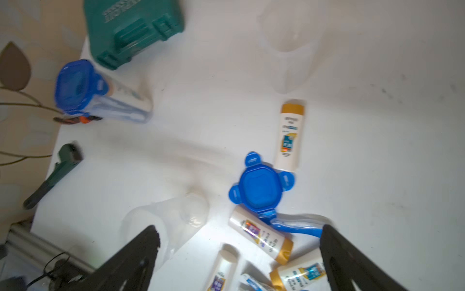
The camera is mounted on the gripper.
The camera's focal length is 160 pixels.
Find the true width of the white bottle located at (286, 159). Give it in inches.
Around 1.6 inches.

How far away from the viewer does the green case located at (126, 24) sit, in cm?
Around 38.9 centimetres.

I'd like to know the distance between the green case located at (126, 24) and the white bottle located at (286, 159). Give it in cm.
Around 47.0 centimetres.

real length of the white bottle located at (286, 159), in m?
Around 0.124 metres.

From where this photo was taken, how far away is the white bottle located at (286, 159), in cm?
Around 31.5 centimetres.

